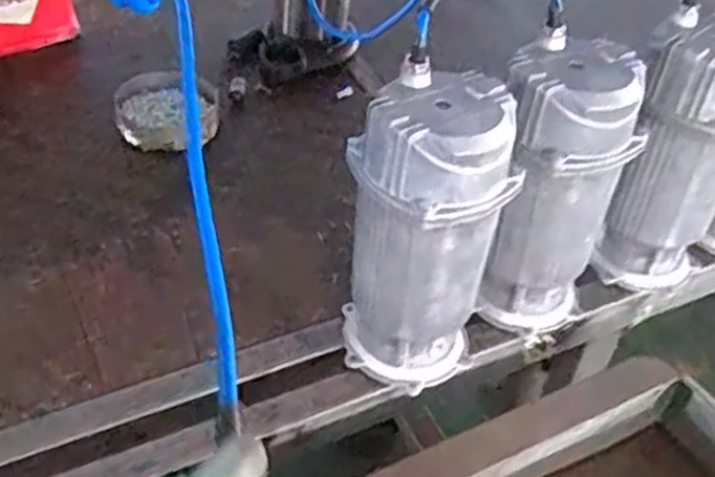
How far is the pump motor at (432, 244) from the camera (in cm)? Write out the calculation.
Edges: (473, 70), (371, 376)
Physical span ≈ 29.7 cm
Span in pixels = √((473 - 371)² + (376 - 70)²) = 323 px
Focal length ≈ 770 px
Depth = focal length · physical span / span in pixels = 770 · 29.7 / 323 = 70.8 cm
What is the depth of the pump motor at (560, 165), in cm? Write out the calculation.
Edges: (587, 40), (548, 331)
Physical span ≈ 29.3 cm
Span in pixels = √((587 - 548)² + (331 - 40)²) = 294 px
Depth = focal length · physical span / span in pixels = 770 · 29.3 / 294 = 76.7 cm
